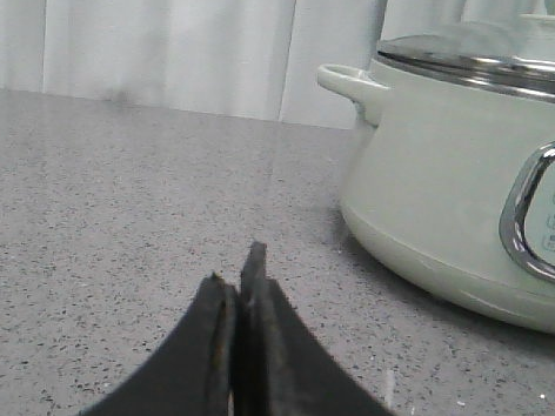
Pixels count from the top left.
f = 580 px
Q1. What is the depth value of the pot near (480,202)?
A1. I'd say 30.6 centimeters.

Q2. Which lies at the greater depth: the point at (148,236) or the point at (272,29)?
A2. Probably the point at (272,29).

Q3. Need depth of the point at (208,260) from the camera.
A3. Looks like 36.8 centimeters.

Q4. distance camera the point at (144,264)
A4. The camera is 35.1 centimeters from the point at (144,264).

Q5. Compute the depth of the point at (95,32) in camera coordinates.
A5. It's roughly 72.0 centimeters from the lens.

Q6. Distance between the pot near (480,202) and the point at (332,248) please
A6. Around 12.8 centimeters, point to point.

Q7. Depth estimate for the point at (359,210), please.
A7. About 37.2 centimeters.

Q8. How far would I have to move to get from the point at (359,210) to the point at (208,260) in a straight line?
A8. ~10.1 centimeters

